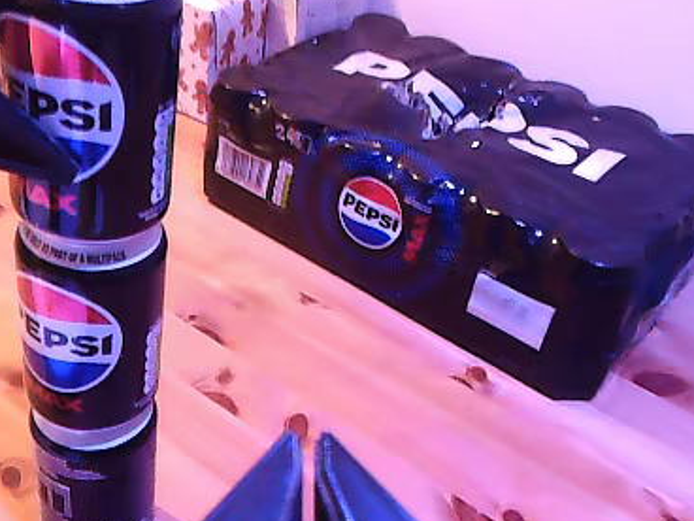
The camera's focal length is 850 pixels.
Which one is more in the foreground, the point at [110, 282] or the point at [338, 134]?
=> point at [110, 282]
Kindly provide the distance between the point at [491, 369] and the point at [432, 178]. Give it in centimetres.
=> 15.0
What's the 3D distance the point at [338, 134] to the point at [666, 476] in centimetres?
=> 33.8
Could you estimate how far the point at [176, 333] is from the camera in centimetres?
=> 63.6
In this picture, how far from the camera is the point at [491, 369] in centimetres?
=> 65.0
